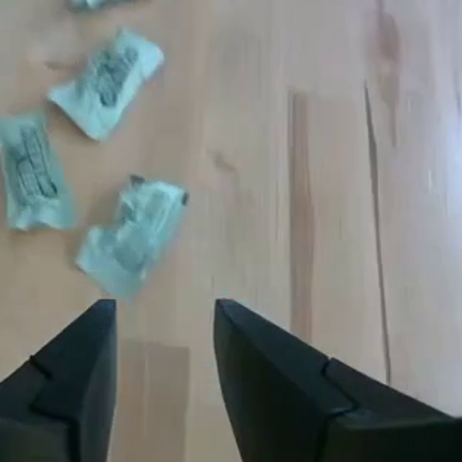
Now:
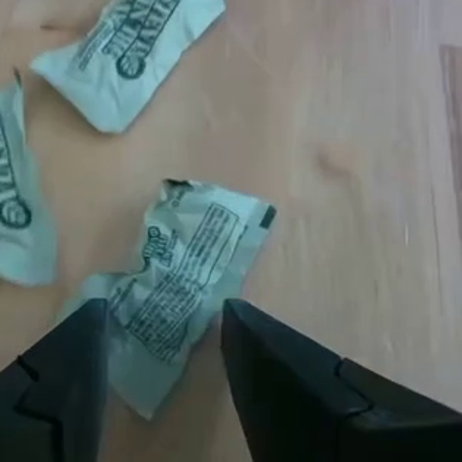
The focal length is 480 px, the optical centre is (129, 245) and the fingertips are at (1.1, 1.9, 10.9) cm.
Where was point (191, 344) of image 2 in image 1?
[146, 265]
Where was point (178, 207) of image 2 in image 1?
[137, 192]
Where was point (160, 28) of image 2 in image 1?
[126, 75]
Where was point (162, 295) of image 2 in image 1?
[131, 239]
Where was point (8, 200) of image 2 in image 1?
[44, 182]
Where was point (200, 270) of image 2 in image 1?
[150, 226]
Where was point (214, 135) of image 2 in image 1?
[157, 142]
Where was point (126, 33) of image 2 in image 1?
[106, 78]
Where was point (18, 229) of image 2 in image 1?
[51, 199]
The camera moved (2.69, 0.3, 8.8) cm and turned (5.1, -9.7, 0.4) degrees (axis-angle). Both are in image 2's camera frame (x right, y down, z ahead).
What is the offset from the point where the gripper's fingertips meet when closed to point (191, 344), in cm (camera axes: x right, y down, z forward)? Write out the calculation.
Same point in image 1: (146, 265)
Lens distortion: small
With the camera's turn undone = (146, 265) rotated by (-5.1, 9.7, -0.4) degrees = (229, 309)
Disparity in x = 229 - 191 = 38 px
Pixels from centre = 229 - 129 = 100 px
Depth = (focal length * move right - pixels from centre * move ahead) / disparity = (480 * 2.69 - 100 * 8.8) / 38 = (1291.2 - 880) / 38 = 411.2 / 38 = 10.8 cm
Right of the camera = (x - centre x) * depth / focal length = (191 - 129) * 10.8 / 480 = 1.4 cm
Down from the camera = (y - centre y) * depth / focal length = (344 - 245) * 10.8 / 480 = 2.2 cm
Offset = (right, down, depth) - fingertips = (1.4, 2.2, 10.8) - (1.1, 1.9, 10.9) = (0.3, 0.3, -0.1) cm
Between the fingers? yes
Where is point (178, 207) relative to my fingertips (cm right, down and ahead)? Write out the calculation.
Same point in image 1: (137, 192)
Lens distortion: small
With the camera's turn undone = (137, 192) rotated by (-5.1, 9.7, -0.4) degrees = (219, 234)
Disparity in x = 219 - 178 = 41 px
Pixels from centre = 219 - 129 = 90 px
Depth = (focal length * move right - pixels from centre * move ahead) / disparity = (480 * 2.69 - 90 * 8.8) / 41 = (1291.2 - 792) / 41 = 499.2 / 41 = 12.2 cm
Right of the camera = (x - centre x) * depth / focal length = (178 - 129) * 12.2 / 480 = 1.2 cm
Down from the camera = (y - centre y) * depth / focal length = (207 - 245) * 12.2 / 480 = -1.0 cm
Offset = (right, down, depth) - fingertips = (1.2, -1.0, 12.2) - (1.1, 1.9, 10.9) = (0.1, -2.9, 1.3) cm
Between the fingers? no
